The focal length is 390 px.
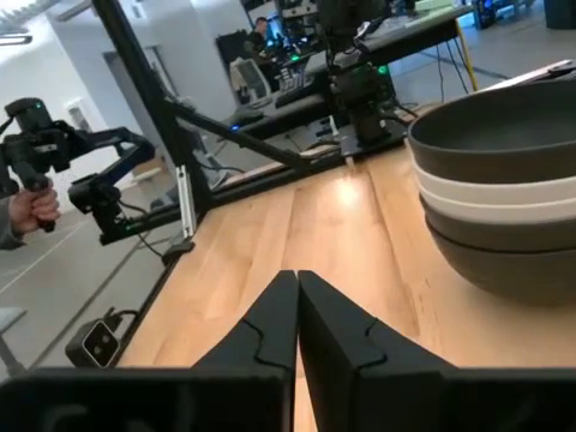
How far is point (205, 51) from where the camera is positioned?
5.12 meters

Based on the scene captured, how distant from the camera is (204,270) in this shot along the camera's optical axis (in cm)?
57.0

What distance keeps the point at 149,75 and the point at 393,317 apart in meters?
0.61

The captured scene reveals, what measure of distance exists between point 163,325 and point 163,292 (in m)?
0.09

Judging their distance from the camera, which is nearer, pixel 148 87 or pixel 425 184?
pixel 425 184

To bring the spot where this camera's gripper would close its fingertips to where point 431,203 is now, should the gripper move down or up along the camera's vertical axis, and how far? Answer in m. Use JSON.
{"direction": "up", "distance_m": 0.028}

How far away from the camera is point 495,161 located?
0.23 meters

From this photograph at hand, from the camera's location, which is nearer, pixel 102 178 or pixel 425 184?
pixel 425 184

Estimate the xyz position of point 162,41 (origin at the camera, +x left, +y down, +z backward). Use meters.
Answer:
(1.633, -2.267, -4.945)

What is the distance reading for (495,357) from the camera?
28.0 centimetres

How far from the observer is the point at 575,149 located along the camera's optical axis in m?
0.21

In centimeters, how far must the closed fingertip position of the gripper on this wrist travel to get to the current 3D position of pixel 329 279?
33.3

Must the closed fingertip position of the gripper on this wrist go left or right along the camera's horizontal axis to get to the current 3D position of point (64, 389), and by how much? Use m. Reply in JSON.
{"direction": "left", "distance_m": 0.024}

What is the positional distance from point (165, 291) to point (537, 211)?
0.47 meters

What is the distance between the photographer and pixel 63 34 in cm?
450.3

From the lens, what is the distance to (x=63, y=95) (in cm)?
464.5

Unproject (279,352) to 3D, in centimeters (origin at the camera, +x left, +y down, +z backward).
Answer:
(0.2, 2.2, -6.2)

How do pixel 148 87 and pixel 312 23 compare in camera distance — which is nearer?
pixel 312 23

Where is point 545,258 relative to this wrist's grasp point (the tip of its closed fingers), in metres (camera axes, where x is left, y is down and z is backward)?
(-0.151, 0.006, -0.133)

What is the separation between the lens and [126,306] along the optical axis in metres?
0.55

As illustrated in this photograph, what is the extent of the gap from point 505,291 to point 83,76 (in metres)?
5.47

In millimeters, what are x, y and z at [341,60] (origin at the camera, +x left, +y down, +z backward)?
(-88, -260, -657)

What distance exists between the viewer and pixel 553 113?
1.030 feet

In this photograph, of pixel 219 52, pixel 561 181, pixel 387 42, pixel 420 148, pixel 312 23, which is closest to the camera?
pixel 561 181

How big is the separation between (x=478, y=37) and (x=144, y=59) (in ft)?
19.36

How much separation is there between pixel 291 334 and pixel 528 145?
32.2 cm

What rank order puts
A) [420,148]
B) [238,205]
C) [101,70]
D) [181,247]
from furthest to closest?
1. [101,70]
2. [238,205]
3. [181,247]
4. [420,148]
